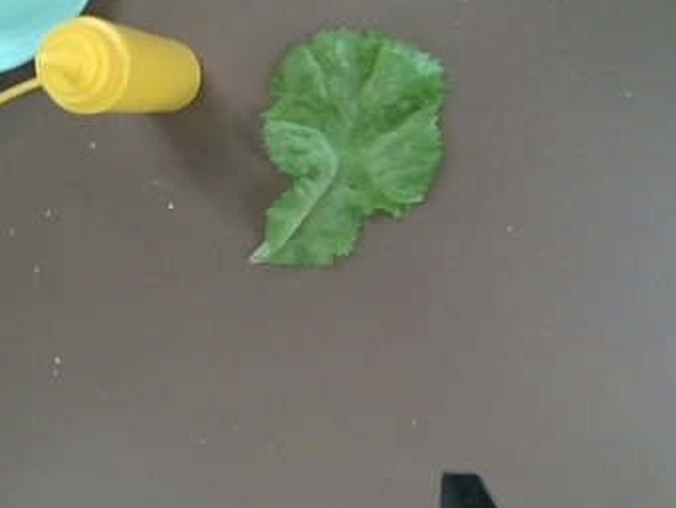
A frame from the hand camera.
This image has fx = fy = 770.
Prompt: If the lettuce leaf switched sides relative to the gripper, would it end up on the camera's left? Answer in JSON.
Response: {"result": "yes"}

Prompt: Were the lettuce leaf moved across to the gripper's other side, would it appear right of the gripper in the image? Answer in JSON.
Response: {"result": "no"}

